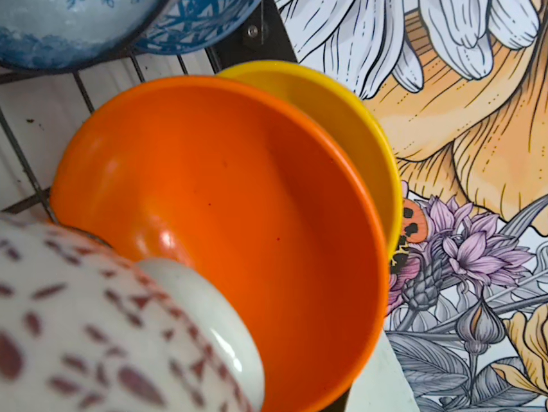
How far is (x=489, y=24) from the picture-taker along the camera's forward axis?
0.334 meters

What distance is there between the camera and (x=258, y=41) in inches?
9.16

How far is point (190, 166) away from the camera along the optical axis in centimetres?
15.2

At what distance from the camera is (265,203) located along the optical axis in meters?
0.156

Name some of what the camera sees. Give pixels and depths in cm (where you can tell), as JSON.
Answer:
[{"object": "white lattice bowl", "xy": [45, 372]}, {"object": "orange bowl", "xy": [232, 219], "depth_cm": 16.3}]

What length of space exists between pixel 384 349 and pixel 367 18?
0.982 feet

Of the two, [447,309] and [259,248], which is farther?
[447,309]

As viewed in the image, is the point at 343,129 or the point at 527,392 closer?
the point at 343,129

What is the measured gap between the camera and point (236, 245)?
6.49 inches

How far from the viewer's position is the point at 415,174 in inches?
16.27

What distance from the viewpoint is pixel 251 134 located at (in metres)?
0.136

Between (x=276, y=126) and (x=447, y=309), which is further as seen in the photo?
(x=447, y=309)

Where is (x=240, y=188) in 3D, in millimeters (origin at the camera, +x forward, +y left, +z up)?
(157, 13, 6)

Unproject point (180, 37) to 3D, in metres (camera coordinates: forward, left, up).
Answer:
(0.183, 0.041, 0.068)

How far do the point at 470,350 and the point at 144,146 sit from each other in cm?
47.5

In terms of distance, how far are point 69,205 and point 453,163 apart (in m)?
0.343

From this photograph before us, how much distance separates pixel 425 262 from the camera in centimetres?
45.9

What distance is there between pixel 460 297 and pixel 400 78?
0.755ft
